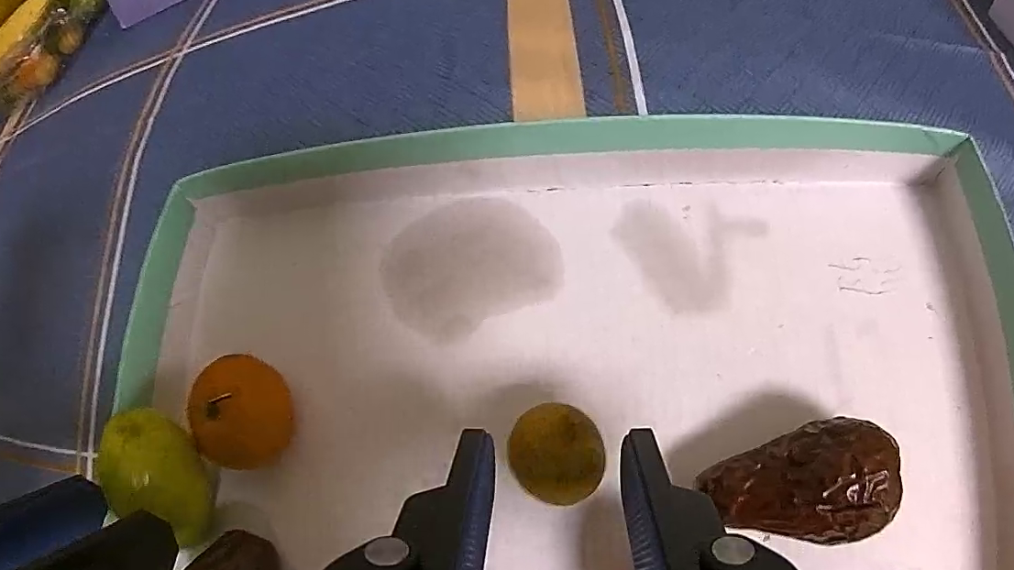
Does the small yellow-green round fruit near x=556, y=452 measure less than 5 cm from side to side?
yep

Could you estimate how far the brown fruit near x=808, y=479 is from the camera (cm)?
I'd say 11.9 cm.

